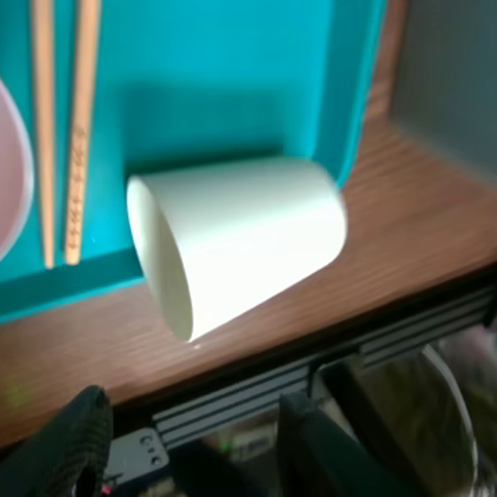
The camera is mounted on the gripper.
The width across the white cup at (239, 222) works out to 2.4 inches.
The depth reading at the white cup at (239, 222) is 6.7 inches.
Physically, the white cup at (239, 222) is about 4.0 inches in length.
